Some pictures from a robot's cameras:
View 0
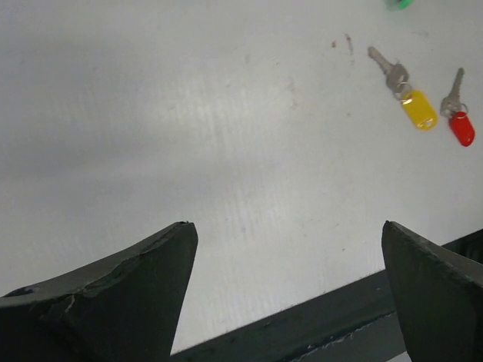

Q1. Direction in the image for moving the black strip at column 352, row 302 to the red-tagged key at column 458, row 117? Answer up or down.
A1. up

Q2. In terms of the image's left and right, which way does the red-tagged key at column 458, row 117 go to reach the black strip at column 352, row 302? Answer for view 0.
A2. left

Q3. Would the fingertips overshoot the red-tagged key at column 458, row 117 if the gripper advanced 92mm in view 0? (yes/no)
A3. no

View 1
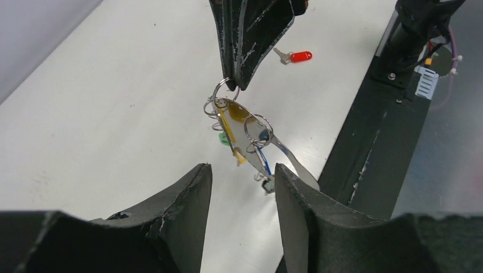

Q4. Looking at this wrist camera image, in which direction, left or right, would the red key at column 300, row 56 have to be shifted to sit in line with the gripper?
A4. left

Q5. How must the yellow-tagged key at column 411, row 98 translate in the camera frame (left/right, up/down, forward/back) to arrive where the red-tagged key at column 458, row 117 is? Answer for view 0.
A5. right 56mm; down 12mm; forward 24mm

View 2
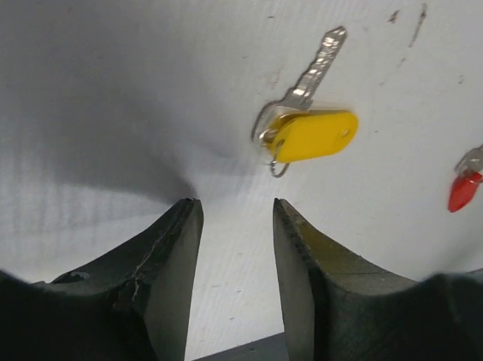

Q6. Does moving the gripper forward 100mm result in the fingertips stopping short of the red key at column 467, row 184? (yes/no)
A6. no

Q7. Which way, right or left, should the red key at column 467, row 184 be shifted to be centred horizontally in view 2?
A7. left

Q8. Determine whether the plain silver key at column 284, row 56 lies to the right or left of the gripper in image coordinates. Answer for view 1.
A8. right

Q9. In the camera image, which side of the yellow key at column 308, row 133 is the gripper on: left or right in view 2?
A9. left

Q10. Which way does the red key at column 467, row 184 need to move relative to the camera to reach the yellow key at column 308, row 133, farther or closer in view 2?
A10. closer

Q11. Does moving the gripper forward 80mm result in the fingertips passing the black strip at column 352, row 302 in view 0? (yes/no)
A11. yes

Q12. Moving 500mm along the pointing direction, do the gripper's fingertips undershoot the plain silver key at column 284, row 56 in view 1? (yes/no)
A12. no

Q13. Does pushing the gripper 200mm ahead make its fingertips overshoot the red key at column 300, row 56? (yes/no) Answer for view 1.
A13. no

